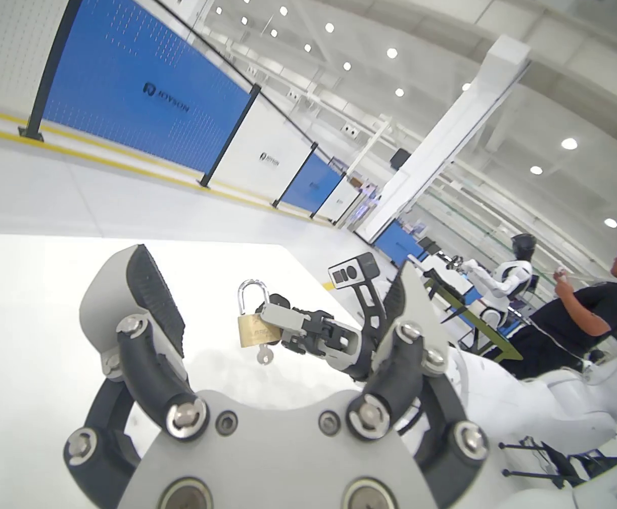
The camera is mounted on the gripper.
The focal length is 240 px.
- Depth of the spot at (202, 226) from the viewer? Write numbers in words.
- one hundred eighty-eight centimetres
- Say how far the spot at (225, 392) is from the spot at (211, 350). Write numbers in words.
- seven centimetres
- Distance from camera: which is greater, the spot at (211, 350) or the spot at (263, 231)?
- the spot at (263, 231)
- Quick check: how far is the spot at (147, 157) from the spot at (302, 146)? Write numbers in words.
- two hundred seven centimetres
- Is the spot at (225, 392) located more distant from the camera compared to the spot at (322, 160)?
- no
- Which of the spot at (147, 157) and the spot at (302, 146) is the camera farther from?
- the spot at (302, 146)
